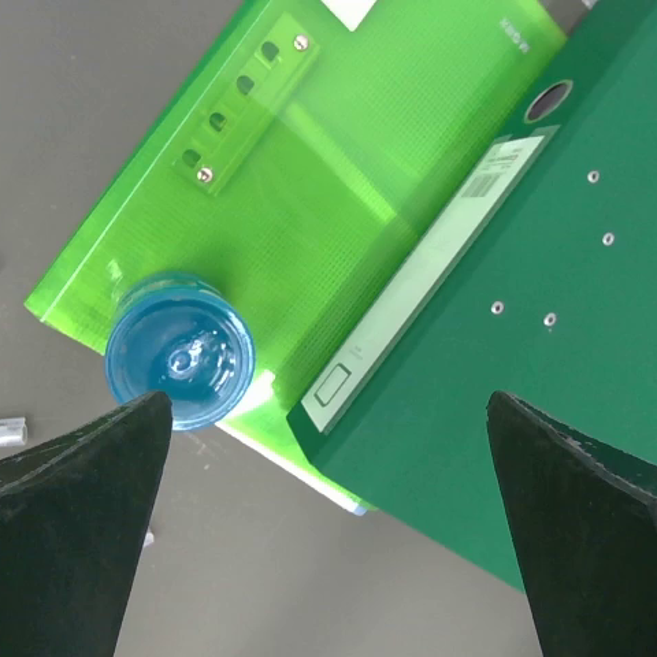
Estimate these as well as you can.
Q1. How far must I push the gripper forward so the fingertips line up with the dark green binder seen at <628, 274>? (in inches) Digits only.
A1. 5.1

Q2. Fingertip proximity: the round blue disc seen at <181, 367> or the light-green board seen at <314, 177>?
A2. round blue disc

Q3. Determine whether the dark green binder seen at <628, 274> is positioned to the right of the gripper in the frame. Answer yes or no.
A3. yes

